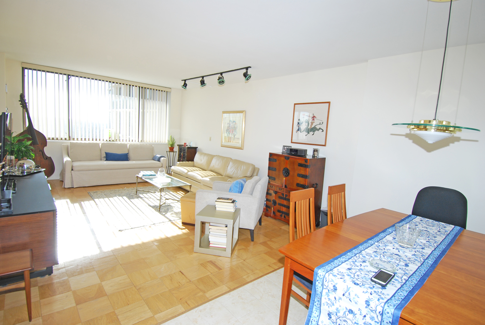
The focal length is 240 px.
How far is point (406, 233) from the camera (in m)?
1.679
